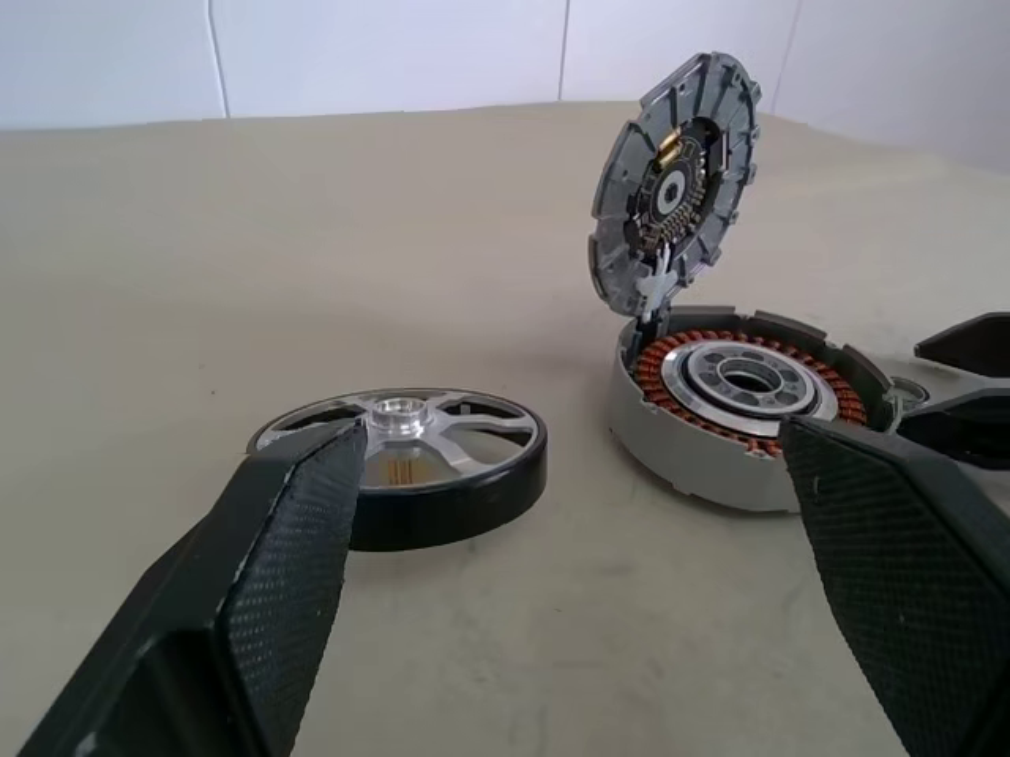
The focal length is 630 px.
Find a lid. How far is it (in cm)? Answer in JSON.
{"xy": [679, 169], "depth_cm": 20.3}
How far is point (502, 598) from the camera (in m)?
0.154
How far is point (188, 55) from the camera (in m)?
0.601
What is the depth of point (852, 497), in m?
0.081
